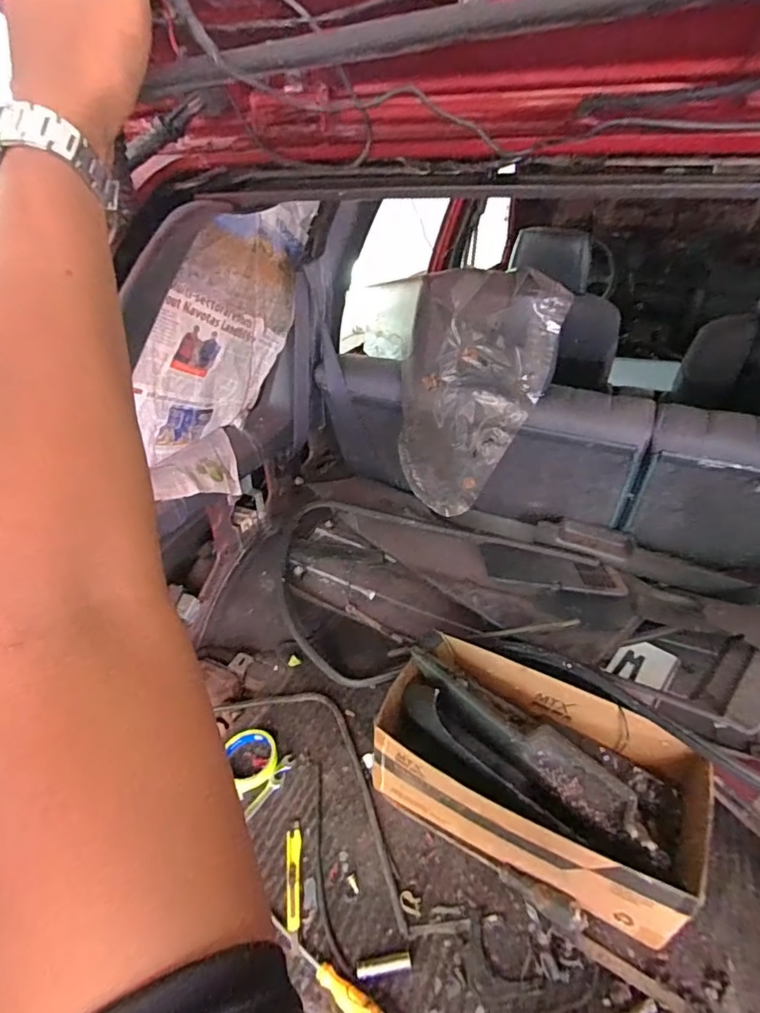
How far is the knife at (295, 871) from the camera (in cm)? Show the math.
Edges: (294, 823), (295, 933)
Physical span parallel to the image plane ≈ 14.9 cm
Apparent span = √((295 − 294)² + (933 − 823)²) = 110 px
Focal length ≈ 520 px
Distance = focal length × physical span / apparent span = 520 × 14.9 / 110 = 70.4 cm
